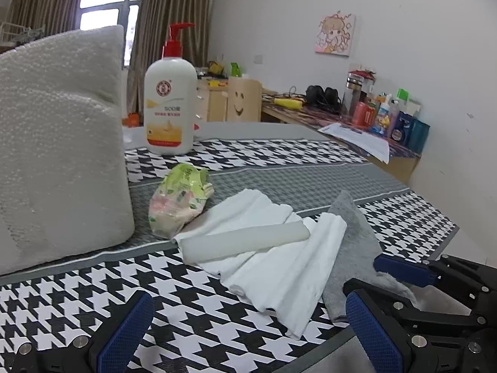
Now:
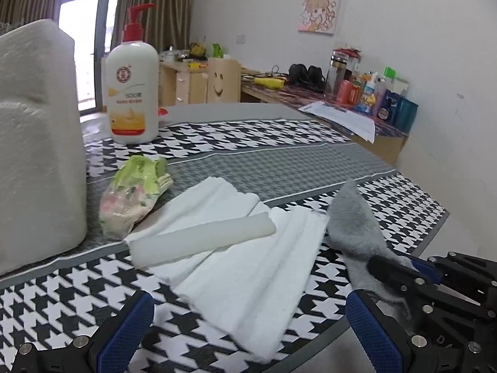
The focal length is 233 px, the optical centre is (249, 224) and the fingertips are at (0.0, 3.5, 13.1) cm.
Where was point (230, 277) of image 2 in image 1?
[273, 274]
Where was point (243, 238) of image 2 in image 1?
[282, 241]
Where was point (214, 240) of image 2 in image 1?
[256, 242]
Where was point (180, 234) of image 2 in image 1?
[226, 235]
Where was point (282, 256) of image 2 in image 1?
[309, 259]
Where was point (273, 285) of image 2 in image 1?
[302, 284]
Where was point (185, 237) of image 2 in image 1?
[231, 238]
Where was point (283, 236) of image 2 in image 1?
[310, 242]
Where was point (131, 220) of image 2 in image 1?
[182, 220]
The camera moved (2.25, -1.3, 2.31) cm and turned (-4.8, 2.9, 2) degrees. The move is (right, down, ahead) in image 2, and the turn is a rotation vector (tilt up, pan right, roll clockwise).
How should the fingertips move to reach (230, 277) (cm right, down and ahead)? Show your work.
Same point in image 1: (273, 274)
Lens distortion: small
Without the rotation = (273, 274) rotated by (4.8, -2.9, -2) degrees = (262, 253)
Parallax in x = 262 - 230 = 32 px
Pixels from centre = 262 - 249 = 13 px
Depth = (focal length * move right - pixels from centre * move ahead) / parallax = (233 * 2.25 - 13 * 2.31) / 32 = (524.25 - 30.03) / 32 = 494.22 / 32 = 15.4 cm
Right of the camera = (x - centre x) * depth / focal length = (230 - 249) * 15.4 / 233 = -1.3 cm
Down from the camera = (y - centre y) * depth / focal length = (277 - 224) * 15.4 / 233 = 3.5 cm
From the fingertips = (right, down, depth) - fingertips = (-1.3, 3.5, 15.4) - (0.0, 3.5, 13.1) = (-1.3, 0.0, 2.3) cm
Between the fingers? no
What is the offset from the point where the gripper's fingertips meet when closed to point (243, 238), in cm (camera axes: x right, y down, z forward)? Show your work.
Same point in image 1: (282, 241)
Lens distortion: small
Without the rotation = (282, 241) rotated by (4.8, -2.9, -2) degrees = (270, 220)
Parallax in x = 270 - 243 = 27 px
Pixels from centre = 270 - 249 = 21 px
Depth = (focal length * move right - pixels from centre * move ahead) / parallax = (233 * 2.25 - 21 * 2.31) / 27 = (524.25 - 48.51) / 27 = 475.74 / 27 = 17.6 cm
Right of the camera = (x - centre x) * depth / focal length = (243 - 249) * 17.6 / 233 = -0.5 cm
Down from the camera = (y - centre y) * depth / focal length = (238 - 224) * 17.6 / 233 = 1.1 cm
From the fingertips = (right, down, depth) - fingertips = (-0.5, 1.1, 17.6) - (0.0, 3.5, 13.1) = (-0.5, -2.4, 4.5) cm
Between the fingers? no
